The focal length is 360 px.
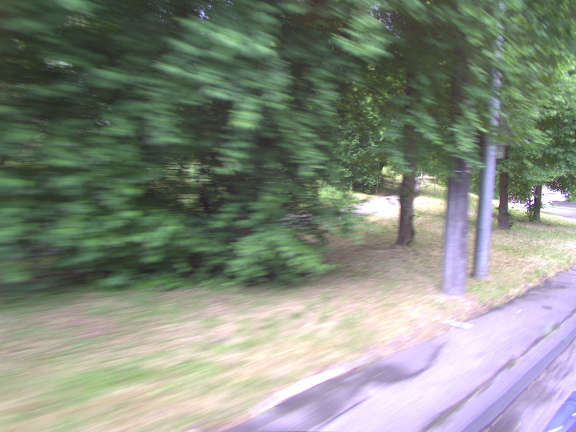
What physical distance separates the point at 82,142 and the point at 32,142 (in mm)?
602

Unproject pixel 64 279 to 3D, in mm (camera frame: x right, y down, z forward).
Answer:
(-3248, 884, 5332)

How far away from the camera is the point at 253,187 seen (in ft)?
15.7

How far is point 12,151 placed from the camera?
3.58m

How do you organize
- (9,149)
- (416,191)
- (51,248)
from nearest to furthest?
(9,149)
(51,248)
(416,191)

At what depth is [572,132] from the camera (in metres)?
13.8

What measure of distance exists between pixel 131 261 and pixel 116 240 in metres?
0.67

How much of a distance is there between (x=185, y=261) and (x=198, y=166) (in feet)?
6.09

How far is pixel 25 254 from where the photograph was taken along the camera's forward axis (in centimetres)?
469

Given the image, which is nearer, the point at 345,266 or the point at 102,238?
the point at 102,238

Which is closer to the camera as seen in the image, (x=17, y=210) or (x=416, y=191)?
(x=17, y=210)

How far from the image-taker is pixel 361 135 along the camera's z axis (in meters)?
5.82

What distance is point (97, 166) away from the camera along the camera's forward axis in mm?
4018

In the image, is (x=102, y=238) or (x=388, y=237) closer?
(x=102, y=238)

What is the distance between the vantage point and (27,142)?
155 inches

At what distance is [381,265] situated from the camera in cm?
739

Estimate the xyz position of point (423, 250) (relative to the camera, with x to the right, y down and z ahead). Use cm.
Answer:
(342, 84, 888)

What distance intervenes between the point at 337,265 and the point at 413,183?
11.1 ft

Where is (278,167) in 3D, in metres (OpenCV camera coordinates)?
(-0.13, -0.63, 4.81)

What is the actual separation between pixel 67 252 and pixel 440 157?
509 centimetres

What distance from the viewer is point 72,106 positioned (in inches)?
192

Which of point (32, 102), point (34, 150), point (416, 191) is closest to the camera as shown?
point (34, 150)

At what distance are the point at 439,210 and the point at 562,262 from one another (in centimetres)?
1325
